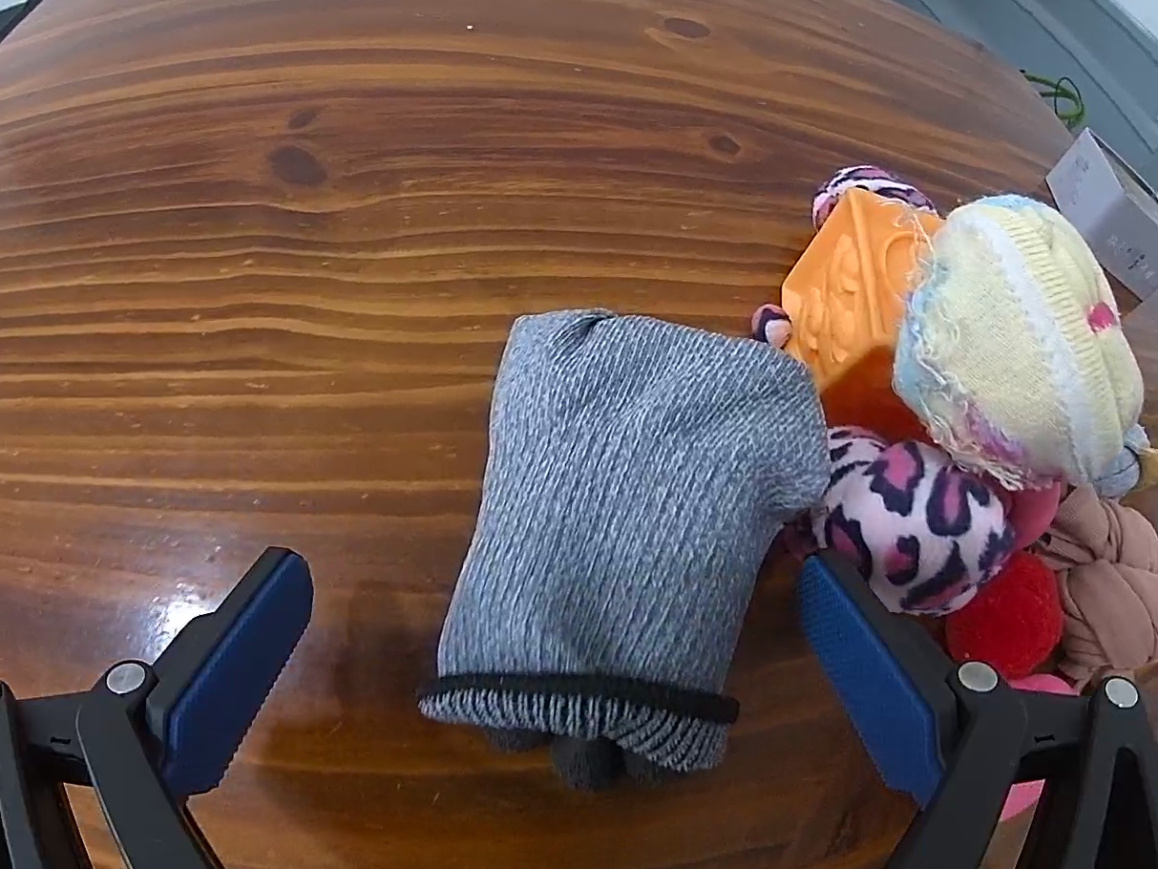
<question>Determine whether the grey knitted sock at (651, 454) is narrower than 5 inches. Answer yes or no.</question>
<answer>Yes</answer>
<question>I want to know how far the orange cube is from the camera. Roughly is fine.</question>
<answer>6 inches</answer>
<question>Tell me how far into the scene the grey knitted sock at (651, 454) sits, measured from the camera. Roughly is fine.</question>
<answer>4 inches</answer>
